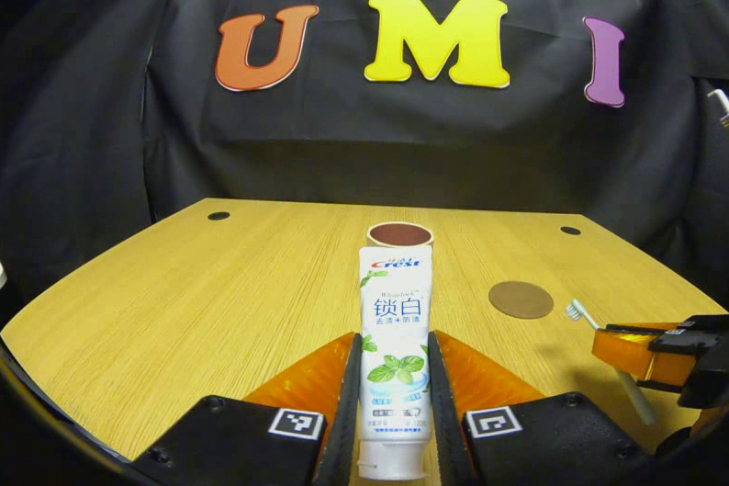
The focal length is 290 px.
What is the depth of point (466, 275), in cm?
39.6
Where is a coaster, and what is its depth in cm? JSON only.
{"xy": [520, 299], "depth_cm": 33.7}
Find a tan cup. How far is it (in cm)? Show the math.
Pixel: (399, 234)
Edges: (366, 234), (431, 234)
Apparent size = 431 - 366 = 65 px
Physical size ≈ 7.1 cm
Distance from the camera = focal length · physical size / apparent size = 290 · 7.1 / 65 = 31.7 cm
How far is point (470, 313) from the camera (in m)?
0.316
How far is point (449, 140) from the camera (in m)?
0.637
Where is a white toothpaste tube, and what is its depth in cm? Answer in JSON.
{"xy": [394, 340], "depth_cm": 12.4}
